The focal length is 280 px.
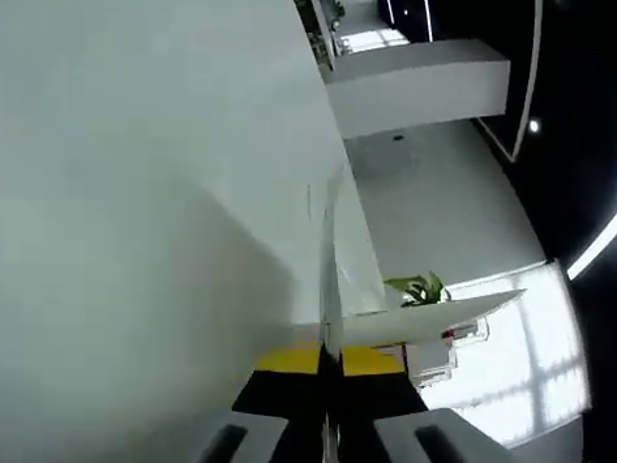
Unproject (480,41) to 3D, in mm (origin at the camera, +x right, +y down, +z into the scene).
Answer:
(1842, -2058, 2017)

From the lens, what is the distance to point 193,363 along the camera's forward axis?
10.4 centimetres

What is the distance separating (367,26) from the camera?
4861 mm

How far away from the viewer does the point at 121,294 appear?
0.260 ft

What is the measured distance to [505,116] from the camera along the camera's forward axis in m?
2.443

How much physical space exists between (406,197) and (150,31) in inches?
119.10

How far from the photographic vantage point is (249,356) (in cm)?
14.9

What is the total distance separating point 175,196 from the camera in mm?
118

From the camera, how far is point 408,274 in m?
2.477

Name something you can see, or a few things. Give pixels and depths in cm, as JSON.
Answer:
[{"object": "broad white tabletop", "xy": [106, 175], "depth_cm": 7.9}, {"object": "white counter block", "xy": [419, 86], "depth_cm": 215.3}, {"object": "small green plant", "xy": [419, 288], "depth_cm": 104.4}]

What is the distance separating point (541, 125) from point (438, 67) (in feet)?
4.436

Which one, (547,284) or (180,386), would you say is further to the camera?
(547,284)

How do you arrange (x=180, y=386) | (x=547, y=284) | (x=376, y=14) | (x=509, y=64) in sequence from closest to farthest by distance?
1. (x=180, y=386)
2. (x=509, y=64)
3. (x=547, y=284)
4. (x=376, y=14)

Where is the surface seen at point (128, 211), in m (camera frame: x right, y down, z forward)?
(-0.069, -0.006, 0.089)

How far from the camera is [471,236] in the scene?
244.2 centimetres

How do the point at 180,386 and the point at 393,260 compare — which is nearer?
the point at 180,386

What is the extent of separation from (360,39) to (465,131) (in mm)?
3294

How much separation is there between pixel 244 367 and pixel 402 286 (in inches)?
41.51
